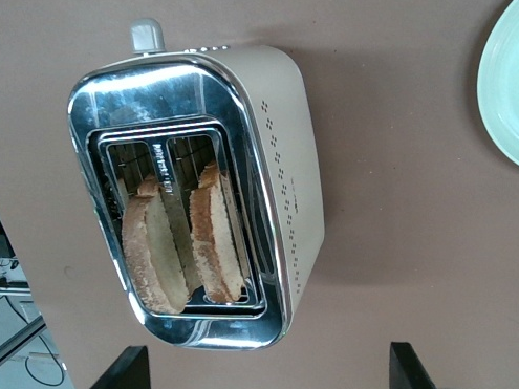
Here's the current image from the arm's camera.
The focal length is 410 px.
> In the direction the gripper is pointing, how far off is the toaster at (275,164)?
153 mm
